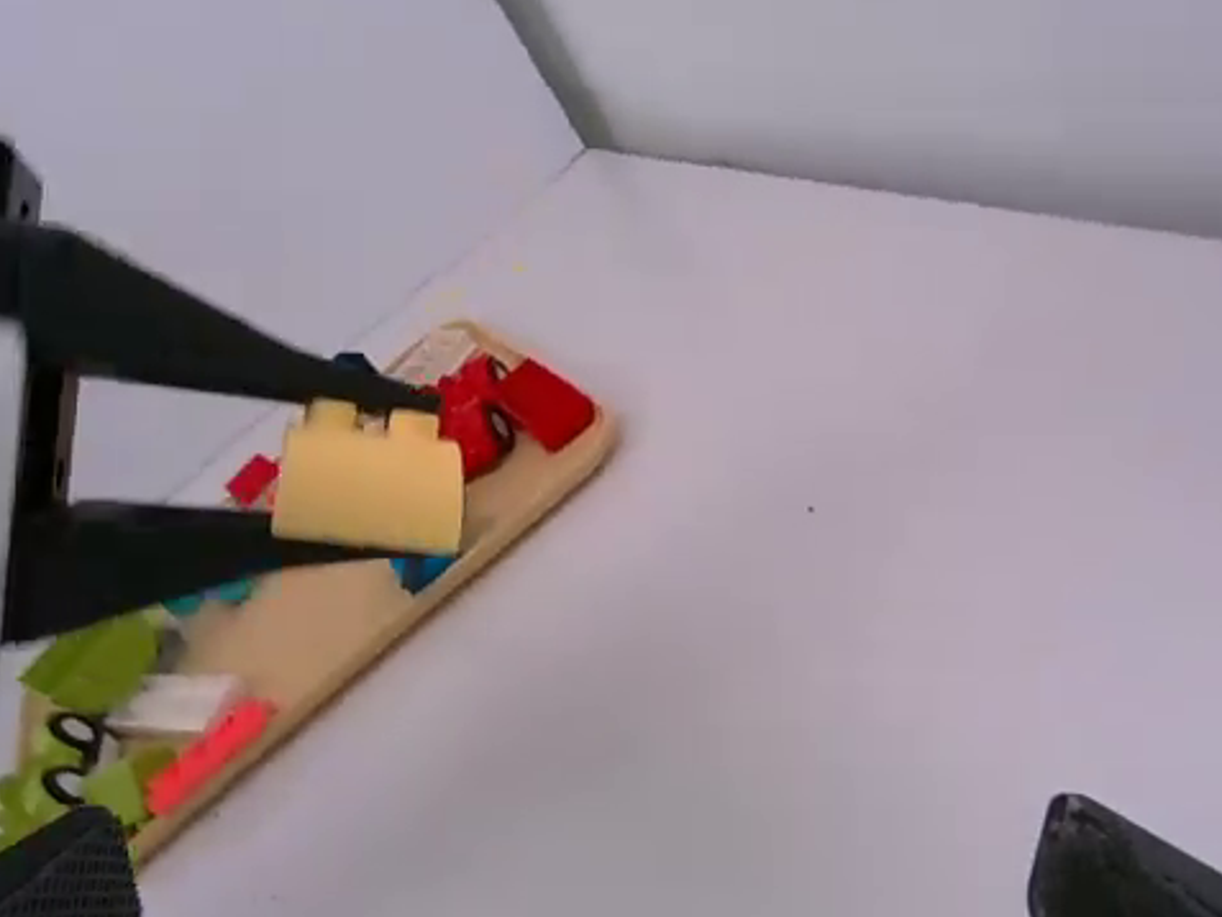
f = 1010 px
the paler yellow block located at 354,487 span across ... 2.1 centimetres.
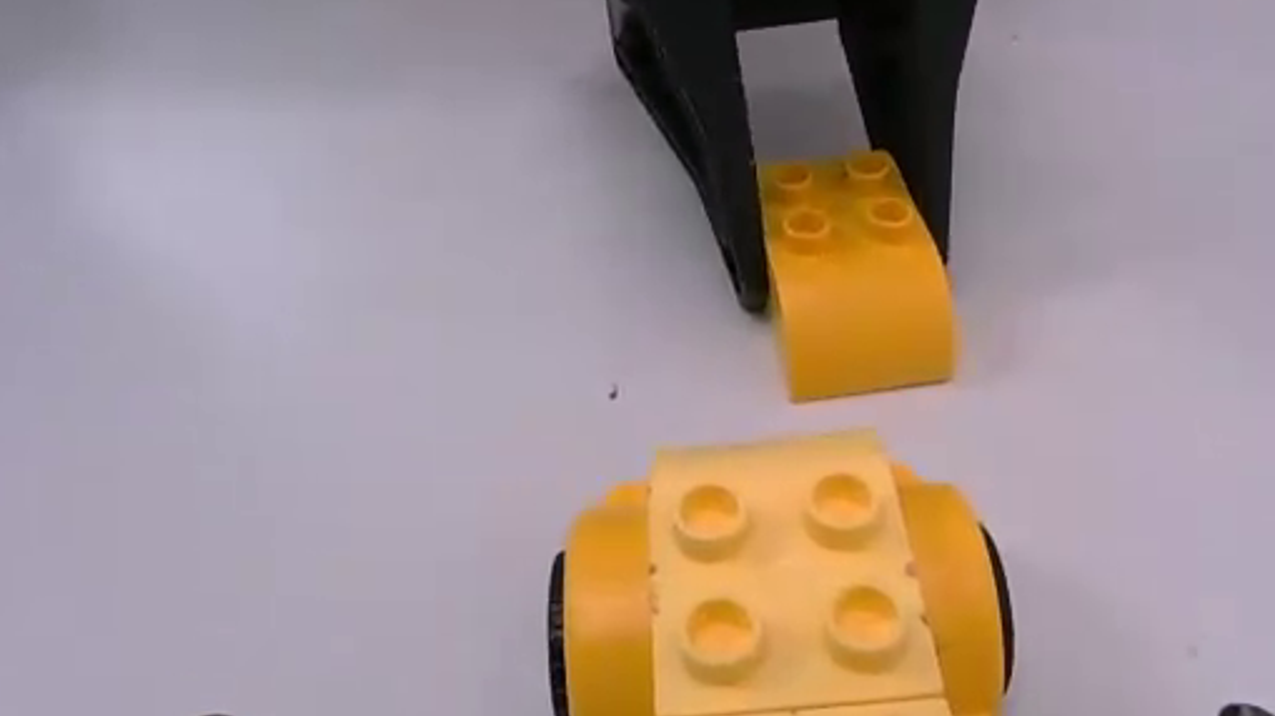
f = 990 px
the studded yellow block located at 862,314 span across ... 3.2 centimetres.
